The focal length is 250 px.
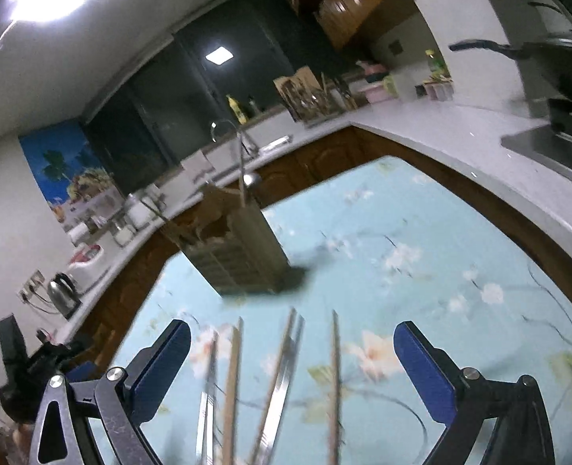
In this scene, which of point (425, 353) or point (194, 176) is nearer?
point (425, 353)

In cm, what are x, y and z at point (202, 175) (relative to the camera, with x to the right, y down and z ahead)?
(-70.1, -48.6, 194.2)

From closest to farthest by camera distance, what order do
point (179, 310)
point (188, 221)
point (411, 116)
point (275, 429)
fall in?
1. point (275, 429)
2. point (179, 310)
3. point (411, 116)
4. point (188, 221)

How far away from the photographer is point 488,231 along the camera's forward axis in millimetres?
243

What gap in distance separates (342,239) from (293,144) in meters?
1.01

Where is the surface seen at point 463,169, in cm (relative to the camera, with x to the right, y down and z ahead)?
(29.3, -11.1, 32.0)

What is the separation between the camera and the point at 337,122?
1303 millimetres

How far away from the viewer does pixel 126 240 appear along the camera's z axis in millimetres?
1692

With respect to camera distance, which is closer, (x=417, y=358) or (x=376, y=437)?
(x=417, y=358)

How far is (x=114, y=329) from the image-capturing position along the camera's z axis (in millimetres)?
954

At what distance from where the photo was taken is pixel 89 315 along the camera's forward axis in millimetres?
853

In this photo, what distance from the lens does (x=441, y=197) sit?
0.36 m

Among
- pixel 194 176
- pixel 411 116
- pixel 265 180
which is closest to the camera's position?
pixel 411 116

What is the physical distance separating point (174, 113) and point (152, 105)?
268mm

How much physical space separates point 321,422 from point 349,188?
1.612 feet

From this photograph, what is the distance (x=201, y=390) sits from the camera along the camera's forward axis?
264mm

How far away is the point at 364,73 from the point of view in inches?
58.07

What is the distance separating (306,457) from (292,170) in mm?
1331

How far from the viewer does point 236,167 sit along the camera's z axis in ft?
5.64

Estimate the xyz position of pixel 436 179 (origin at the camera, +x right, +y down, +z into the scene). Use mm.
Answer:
(327, -122, 454)

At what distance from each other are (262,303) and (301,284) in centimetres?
6.7

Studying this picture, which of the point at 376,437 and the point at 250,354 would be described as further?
the point at 250,354

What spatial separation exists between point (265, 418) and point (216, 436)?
0.07 metres
